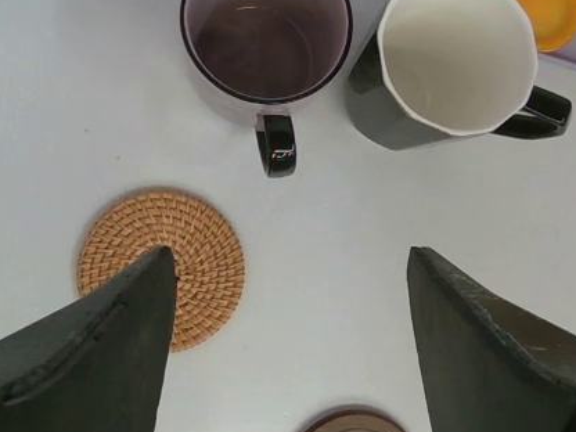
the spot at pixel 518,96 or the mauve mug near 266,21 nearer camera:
the spot at pixel 518,96
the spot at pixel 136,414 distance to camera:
4.5in
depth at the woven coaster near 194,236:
14.6in
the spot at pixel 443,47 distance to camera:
13.2in
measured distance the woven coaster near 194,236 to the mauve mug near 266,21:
5.7in
